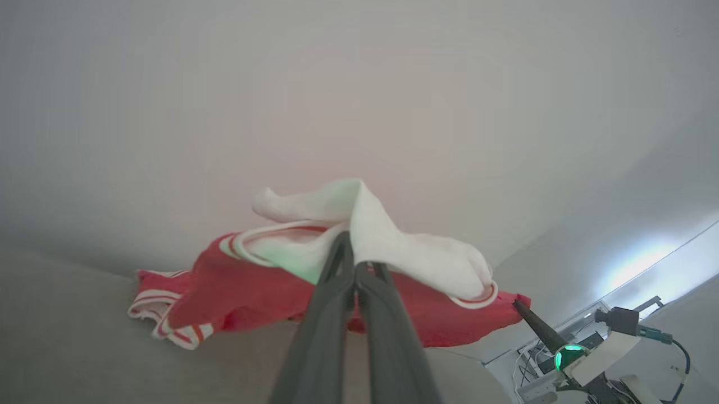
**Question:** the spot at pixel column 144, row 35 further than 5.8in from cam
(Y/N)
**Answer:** Y

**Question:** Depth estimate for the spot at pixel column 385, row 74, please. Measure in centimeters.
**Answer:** 31.8cm

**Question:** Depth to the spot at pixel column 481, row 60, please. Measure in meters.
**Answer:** 0.337m

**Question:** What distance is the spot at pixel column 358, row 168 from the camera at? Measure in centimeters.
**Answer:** 38.3cm

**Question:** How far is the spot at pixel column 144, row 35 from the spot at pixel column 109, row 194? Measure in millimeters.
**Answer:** 189mm

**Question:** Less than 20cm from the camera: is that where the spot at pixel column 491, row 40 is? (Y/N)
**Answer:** N

